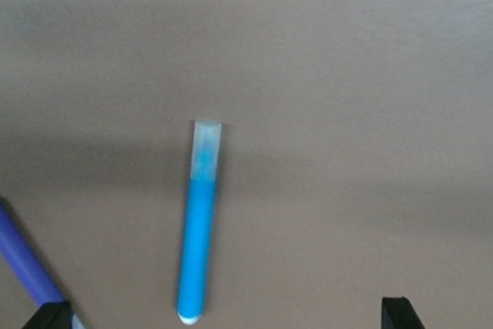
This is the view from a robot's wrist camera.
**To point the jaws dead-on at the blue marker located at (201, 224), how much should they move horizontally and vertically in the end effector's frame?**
To center the blue marker located at (201, 224) on the tool axis, the gripper moves 25 mm to the left and 24 mm down.

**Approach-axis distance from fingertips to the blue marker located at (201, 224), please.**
I'd say 155 mm.

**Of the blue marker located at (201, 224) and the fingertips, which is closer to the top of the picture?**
The blue marker located at (201, 224) is nearer the top of the picture than the fingertips.

